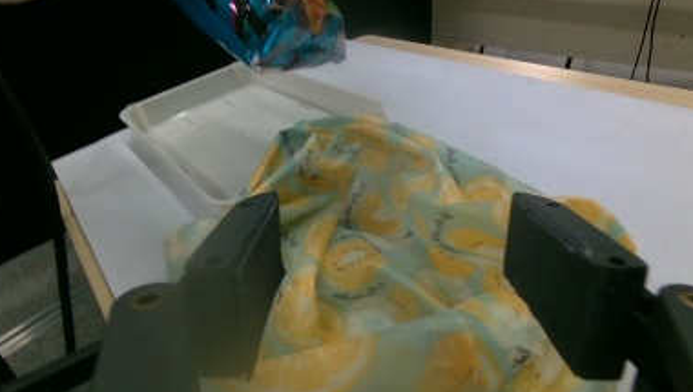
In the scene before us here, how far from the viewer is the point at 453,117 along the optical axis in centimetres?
44.3

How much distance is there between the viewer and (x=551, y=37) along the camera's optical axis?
4.328 feet

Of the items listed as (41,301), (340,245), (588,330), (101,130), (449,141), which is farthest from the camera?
(41,301)

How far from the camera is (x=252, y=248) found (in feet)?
0.254

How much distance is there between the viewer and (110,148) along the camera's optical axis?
1.785 feet

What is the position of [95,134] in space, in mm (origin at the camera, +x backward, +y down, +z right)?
(-1059, -164, -660)

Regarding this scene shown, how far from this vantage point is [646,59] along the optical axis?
1203 millimetres

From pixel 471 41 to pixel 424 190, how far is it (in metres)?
1.445

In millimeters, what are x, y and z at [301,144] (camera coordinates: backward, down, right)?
(-289, -37, -32)

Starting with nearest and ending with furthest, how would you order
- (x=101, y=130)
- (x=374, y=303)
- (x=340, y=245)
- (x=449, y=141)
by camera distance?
(x=374, y=303)
(x=340, y=245)
(x=449, y=141)
(x=101, y=130)

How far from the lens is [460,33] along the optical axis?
1.495m

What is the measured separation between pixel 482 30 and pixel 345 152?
1.390 metres

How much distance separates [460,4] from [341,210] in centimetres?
141.9

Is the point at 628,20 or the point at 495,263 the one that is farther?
the point at 628,20

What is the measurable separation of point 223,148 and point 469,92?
0.309m

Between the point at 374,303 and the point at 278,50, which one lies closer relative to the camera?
the point at 374,303

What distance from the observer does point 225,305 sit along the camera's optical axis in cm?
7.0

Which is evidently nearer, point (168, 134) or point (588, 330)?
point (588, 330)

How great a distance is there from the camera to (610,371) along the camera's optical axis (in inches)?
2.75

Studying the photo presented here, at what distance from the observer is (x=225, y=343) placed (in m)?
0.072

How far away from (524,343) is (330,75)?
1.720 ft

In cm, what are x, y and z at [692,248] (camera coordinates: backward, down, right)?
(-25.7, 3.6, 23.2)

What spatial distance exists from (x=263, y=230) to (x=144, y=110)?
548 mm
